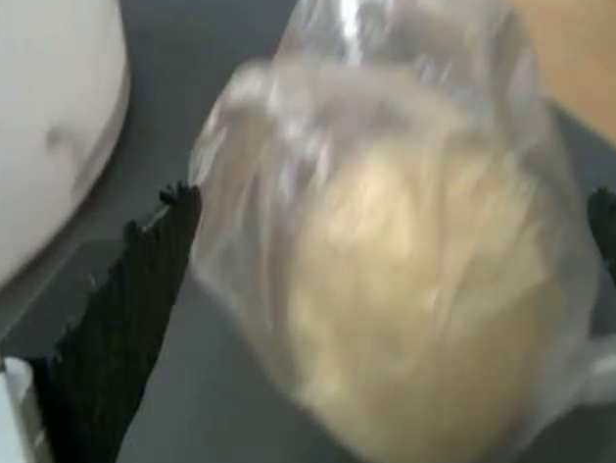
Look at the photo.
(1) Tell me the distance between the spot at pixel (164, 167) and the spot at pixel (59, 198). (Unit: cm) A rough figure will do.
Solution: ~4 cm
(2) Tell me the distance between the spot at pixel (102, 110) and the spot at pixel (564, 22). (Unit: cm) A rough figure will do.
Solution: ~22 cm
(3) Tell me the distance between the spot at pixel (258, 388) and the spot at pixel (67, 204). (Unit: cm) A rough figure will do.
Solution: ~10 cm
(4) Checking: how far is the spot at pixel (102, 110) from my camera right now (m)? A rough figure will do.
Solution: ~0.20 m
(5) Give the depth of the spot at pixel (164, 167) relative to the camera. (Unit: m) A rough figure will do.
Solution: ~0.20 m
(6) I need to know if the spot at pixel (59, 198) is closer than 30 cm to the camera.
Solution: Yep
